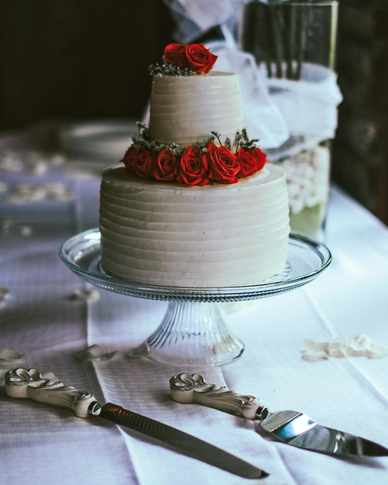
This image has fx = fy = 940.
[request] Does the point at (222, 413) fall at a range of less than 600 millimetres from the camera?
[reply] no
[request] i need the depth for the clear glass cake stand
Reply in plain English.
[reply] Looks like 1099 millimetres.
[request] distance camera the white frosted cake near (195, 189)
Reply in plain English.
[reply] Close to 974 millimetres.
